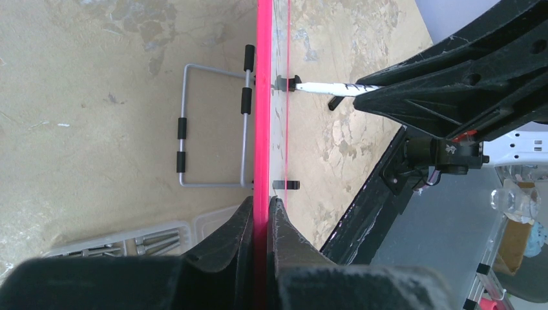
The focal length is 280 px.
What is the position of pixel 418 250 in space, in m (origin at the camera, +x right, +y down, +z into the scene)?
(0.313, 0.207, 0.615)

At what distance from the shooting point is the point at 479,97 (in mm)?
183

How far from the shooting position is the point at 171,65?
0.337 meters

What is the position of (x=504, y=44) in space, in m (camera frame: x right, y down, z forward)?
(0.143, -0.071, 0.174)

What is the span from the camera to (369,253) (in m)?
0.525

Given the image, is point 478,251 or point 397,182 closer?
point 397,182

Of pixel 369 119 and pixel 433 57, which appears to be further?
pixel 369 119

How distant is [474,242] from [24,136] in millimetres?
973

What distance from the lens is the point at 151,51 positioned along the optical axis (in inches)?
12.78

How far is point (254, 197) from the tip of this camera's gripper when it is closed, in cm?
4.1

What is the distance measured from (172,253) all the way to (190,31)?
277 mm

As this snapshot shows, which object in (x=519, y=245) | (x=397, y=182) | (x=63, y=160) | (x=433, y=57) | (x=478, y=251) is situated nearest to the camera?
(x=433, y=57)

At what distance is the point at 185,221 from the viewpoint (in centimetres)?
34.3

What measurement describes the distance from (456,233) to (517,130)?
0.381 m

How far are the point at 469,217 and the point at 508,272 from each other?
0.668 m

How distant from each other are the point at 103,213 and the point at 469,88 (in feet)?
1.144

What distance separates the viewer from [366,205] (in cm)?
52.6

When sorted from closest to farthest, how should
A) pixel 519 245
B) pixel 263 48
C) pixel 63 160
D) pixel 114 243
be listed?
pixel 263 48
pixel 63 160
pixel 114 243
pixel 519 245

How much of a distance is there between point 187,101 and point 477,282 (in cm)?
91.0

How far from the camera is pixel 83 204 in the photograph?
0.944ft

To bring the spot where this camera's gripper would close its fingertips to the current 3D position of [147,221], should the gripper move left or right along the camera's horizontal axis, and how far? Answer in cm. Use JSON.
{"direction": "left", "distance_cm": 14.4}

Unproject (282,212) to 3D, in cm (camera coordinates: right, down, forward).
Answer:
(0.2, 2.3, 11.8)

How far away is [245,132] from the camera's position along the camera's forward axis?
1.275 ft

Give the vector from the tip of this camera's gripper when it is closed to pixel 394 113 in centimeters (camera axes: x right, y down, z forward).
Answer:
(10.0, -5.9, 7.1)

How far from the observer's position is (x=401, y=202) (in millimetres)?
582

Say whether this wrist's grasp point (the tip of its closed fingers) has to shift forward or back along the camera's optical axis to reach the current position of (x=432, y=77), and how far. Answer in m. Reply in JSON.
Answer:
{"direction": "forward", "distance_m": 0.037}

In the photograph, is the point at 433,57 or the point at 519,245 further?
the point at 519,245
